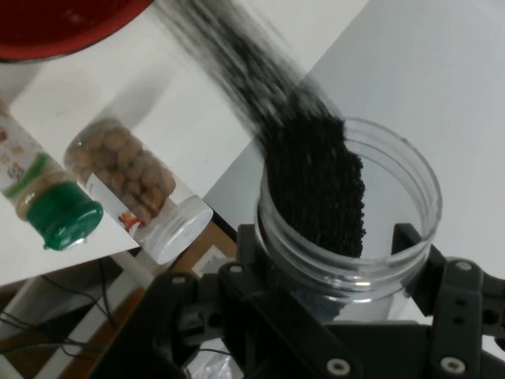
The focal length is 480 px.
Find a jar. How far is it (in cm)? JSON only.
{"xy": [163, 216], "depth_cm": 38.5}
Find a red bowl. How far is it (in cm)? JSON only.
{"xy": [39, 29], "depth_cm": 21.6}
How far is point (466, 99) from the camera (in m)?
0.920
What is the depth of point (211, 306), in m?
0.139
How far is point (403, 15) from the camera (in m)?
0.935
